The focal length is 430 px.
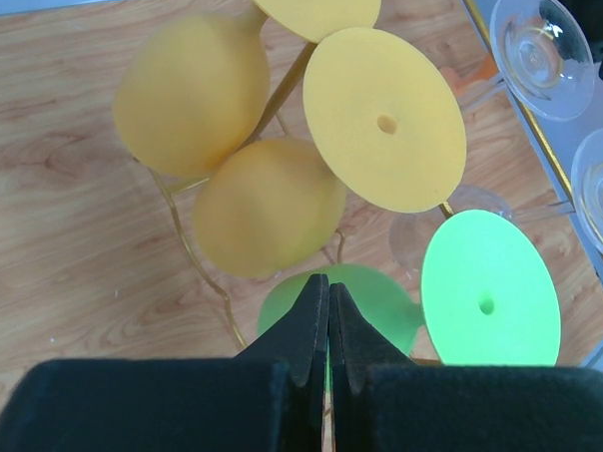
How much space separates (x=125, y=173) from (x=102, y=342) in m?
0.17

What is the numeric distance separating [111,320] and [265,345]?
0.37 metres

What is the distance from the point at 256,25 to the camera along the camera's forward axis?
0.21 meters

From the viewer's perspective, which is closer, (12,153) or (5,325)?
(5,325)

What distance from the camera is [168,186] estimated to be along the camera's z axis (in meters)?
0.46

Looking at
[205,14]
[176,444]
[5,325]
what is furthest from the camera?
[5,325]

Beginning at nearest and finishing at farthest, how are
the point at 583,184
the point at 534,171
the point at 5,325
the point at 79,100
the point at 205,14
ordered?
the point at 583,184 → the point at 205,14 → the point at 5,325 → the point at 79,100 → the point at 534,171

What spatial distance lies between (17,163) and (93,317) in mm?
160

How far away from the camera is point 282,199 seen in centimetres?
22.2

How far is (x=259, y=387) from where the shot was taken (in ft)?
0.11

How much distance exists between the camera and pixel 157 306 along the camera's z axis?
432mm

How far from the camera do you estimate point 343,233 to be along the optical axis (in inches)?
20.99

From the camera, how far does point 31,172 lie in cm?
41.7

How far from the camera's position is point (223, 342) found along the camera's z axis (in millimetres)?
448

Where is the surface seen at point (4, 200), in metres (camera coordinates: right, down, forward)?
(-0.267, -0.023, 0.403)

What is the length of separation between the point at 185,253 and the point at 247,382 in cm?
43.8

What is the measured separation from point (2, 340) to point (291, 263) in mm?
289

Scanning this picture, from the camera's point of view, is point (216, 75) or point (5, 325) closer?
point (216, 75)

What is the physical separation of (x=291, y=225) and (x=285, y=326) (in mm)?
133

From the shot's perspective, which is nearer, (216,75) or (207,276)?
(216,75)

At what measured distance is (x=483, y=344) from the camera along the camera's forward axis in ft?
0.51

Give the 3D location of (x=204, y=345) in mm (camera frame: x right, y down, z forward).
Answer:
(-98, 121, 440)

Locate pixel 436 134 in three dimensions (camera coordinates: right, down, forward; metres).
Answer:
(0.055, -0.037, 0.171)
